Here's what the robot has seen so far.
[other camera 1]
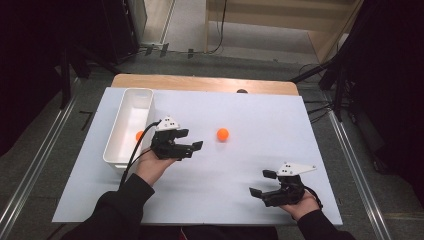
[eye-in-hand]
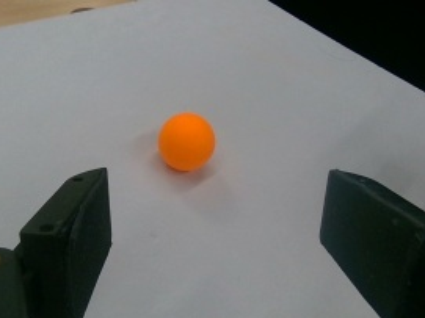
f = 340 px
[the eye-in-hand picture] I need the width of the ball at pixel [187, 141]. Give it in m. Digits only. 0.040
